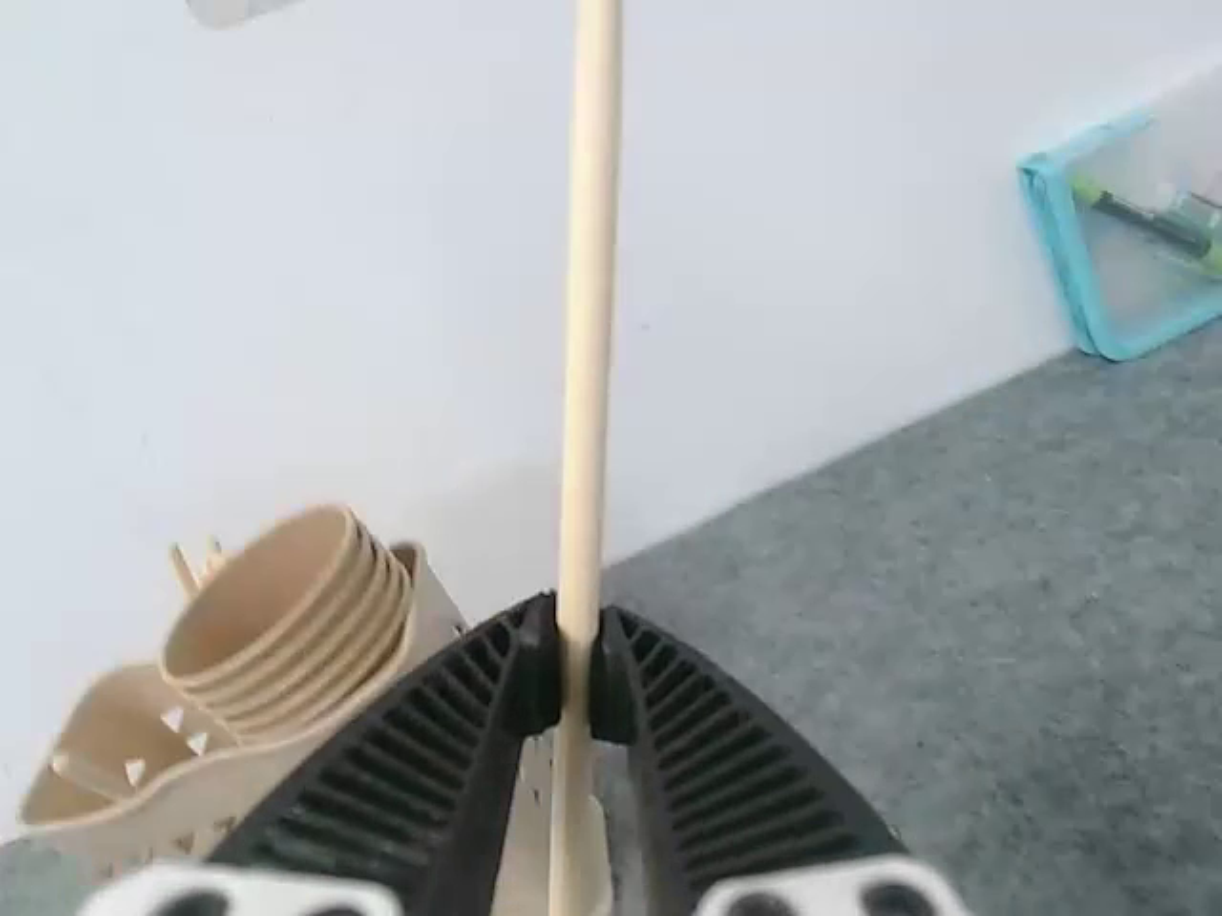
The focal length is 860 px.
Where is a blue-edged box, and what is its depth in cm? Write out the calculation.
Position in the image: (1127, 229)
Endpoints: (1117, 116), (1191, 329)
Span in pixels = sqrt((1191 - 1117)^2 + (329 - 116)^2) = 225 px
Real span: about 11.5 cm
Depth = focal length * real span / span in pixels = 860 * 11.5 / 225 = 44.0 cm
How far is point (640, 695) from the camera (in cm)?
10.5
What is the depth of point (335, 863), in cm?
7.8
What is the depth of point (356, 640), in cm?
26.8
